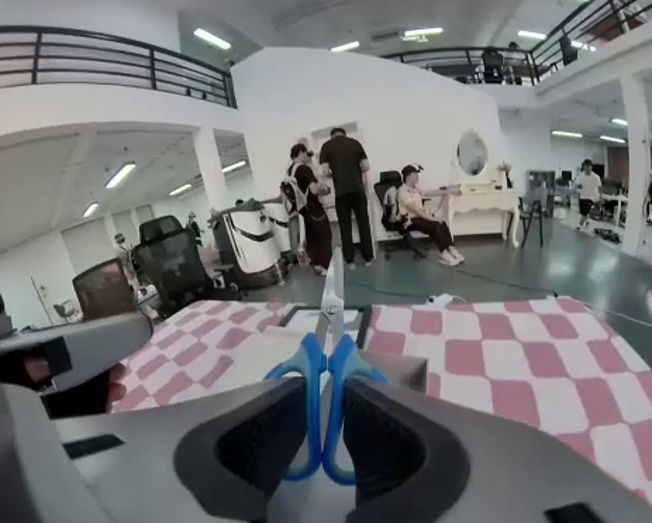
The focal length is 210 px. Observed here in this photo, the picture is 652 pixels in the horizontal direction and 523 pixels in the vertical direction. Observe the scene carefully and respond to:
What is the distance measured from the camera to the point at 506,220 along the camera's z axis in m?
2.54

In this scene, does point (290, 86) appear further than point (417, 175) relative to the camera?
Yes

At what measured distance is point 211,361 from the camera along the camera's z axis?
1.303 ft

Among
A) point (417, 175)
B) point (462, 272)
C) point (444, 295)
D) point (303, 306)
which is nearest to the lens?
point (303, 306)

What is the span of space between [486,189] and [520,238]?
972mm

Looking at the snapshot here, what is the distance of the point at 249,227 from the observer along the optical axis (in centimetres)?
253.2

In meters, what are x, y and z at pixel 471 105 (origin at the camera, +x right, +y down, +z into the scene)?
(1.962, -2.170, 2.259)

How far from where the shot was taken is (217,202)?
2.94m

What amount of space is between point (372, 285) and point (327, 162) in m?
1.50

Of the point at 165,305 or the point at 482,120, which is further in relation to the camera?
the point at 482,120

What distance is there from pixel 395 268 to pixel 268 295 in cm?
152.6

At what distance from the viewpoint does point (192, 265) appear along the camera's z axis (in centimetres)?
160.9

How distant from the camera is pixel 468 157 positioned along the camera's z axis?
251.4 cm

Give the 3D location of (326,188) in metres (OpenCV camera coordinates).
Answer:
(0.000, -0.903, 2.581)

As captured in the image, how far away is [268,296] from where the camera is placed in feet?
7.87

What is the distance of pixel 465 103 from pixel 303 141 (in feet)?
7.82

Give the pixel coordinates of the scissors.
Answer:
(321, 346)

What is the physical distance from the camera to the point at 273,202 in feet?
10.70
